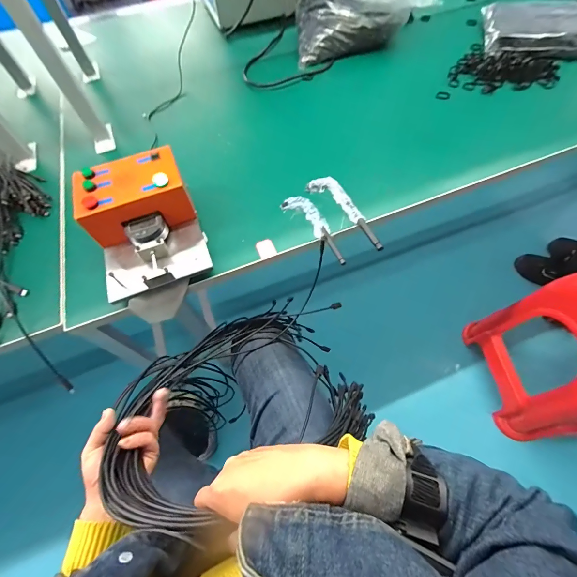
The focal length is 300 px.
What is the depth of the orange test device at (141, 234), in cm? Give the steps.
Opposite edges: (116, 159), (164, 288)
Actual size ≈ 20.9 cm
Apparent size = √((164 - 116)² + (288 - 159)²) = 138 px
Distance from the camera = focal length × actual size / apparent size = 300 × 20.9 / 138 = 45.4 cm
